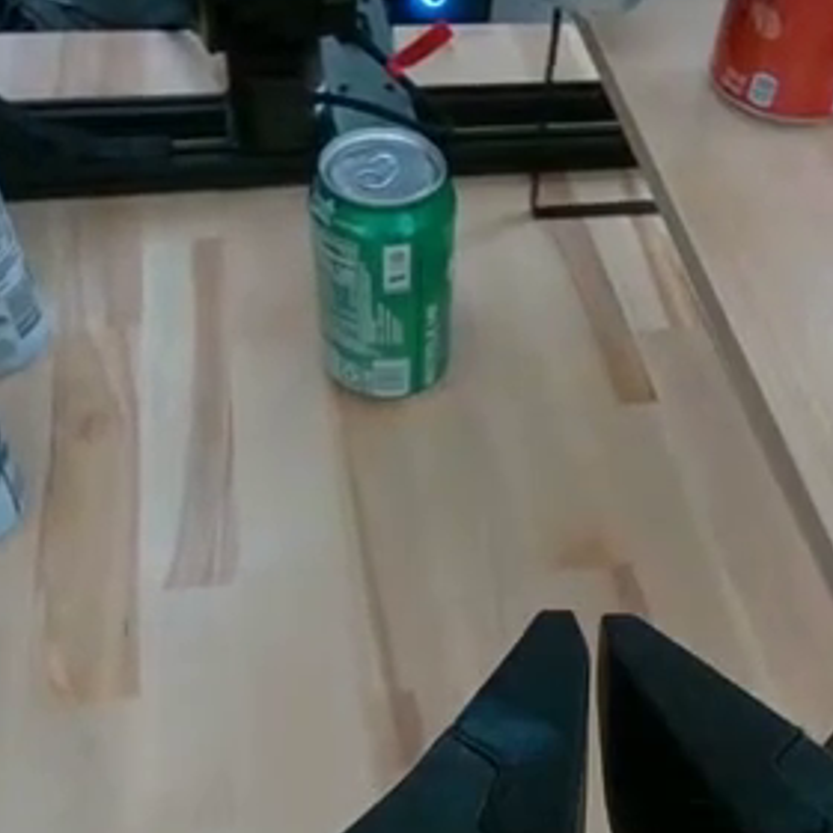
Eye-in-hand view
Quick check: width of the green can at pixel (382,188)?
Around 5.9cm
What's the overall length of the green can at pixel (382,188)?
Around 12.5cm
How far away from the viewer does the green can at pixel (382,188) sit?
Around 40.7cm
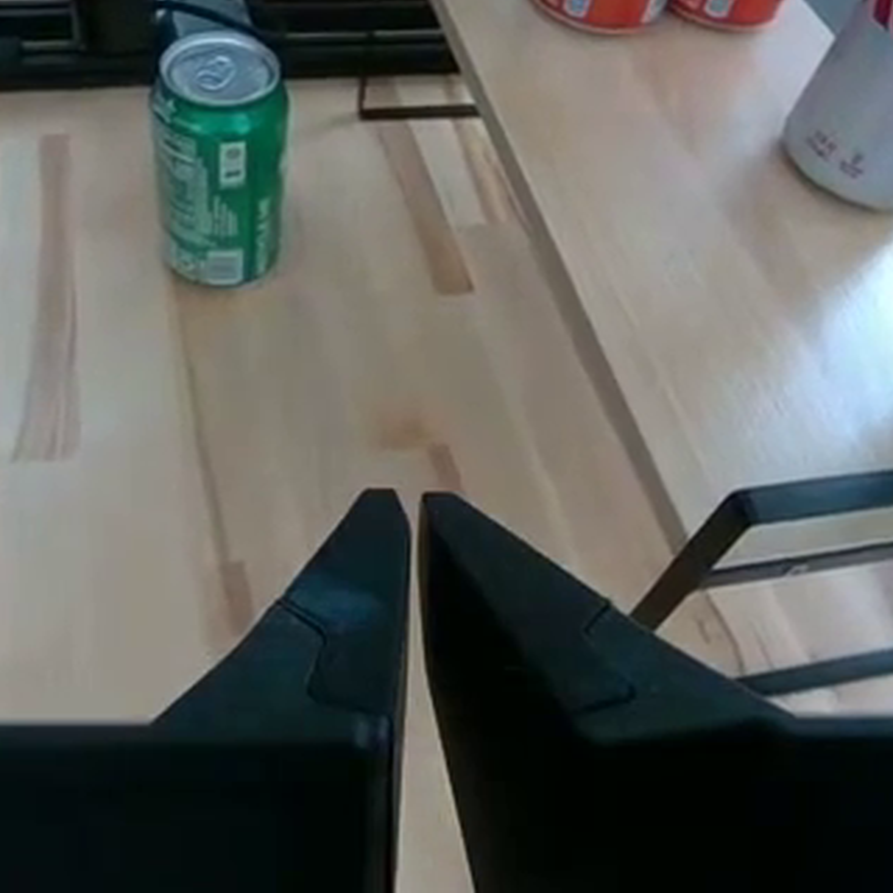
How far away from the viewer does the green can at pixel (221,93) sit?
Around 40.5cm
